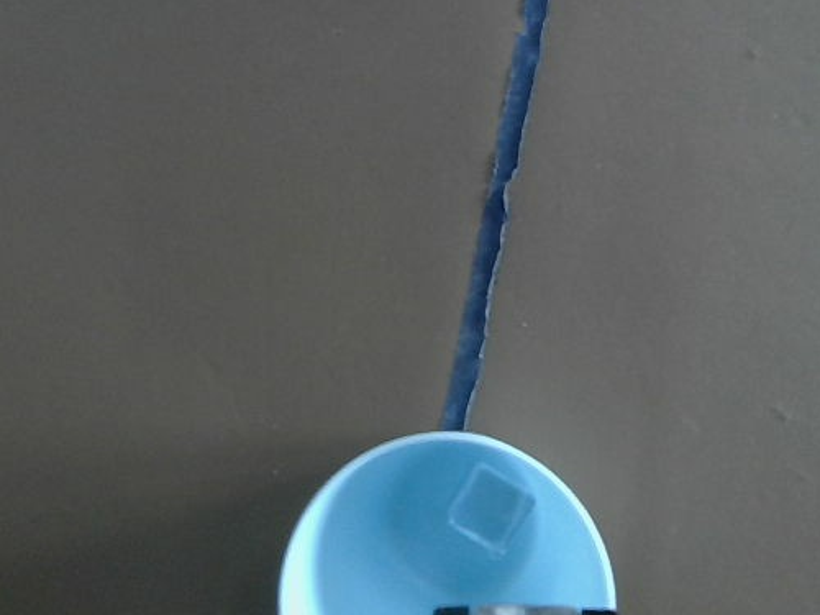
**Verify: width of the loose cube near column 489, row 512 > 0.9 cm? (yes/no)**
Yes.

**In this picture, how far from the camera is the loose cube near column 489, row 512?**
249 mm.

